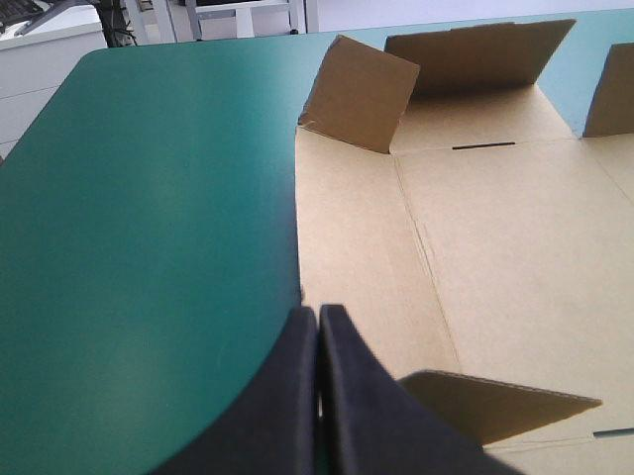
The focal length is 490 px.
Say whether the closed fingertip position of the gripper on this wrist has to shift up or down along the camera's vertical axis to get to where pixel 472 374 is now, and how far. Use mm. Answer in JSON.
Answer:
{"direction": "down", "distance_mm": 65}

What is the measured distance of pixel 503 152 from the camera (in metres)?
0.470

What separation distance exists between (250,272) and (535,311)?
0.656ft

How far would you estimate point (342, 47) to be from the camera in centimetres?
41.6

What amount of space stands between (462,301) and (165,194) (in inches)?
10.71

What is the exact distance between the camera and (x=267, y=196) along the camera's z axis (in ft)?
1.434

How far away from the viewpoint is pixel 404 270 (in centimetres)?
36.0

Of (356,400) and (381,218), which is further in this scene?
(381,218)

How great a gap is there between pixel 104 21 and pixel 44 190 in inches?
46.36

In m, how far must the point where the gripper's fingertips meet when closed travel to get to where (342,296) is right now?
0.215

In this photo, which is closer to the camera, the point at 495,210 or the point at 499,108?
the point at 495,210

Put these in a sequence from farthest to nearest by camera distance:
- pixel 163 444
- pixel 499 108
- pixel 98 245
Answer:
1. pixel 499 108
2. pixel 98 245
3. pixel 163 444

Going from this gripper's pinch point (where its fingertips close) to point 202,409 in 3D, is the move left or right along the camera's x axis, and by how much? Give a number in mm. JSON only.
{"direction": "left", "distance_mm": 66}

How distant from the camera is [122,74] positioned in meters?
0.650

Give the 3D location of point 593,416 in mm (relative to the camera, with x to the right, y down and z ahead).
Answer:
(154, 112, 272)

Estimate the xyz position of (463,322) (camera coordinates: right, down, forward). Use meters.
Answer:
(0.099, 0.072, 0.324)

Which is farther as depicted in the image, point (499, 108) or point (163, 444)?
point (499, 108)

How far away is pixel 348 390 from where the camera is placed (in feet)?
0.261

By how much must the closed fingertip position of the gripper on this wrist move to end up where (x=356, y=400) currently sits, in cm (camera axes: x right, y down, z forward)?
(0.5, -0.2, -4.4)

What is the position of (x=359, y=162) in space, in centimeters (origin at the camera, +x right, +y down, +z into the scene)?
(4.3, -4.8, 46.2)

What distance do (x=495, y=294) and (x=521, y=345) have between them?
42mm

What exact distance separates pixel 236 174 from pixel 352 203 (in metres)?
0.124

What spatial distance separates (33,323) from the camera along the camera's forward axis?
34.4cm

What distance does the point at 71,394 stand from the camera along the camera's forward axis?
0.301 meters

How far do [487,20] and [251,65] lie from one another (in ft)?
1.180

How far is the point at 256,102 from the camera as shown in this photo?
57.5 centimetres

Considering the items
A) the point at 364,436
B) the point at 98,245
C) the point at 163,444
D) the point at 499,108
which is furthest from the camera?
the point at 499,108
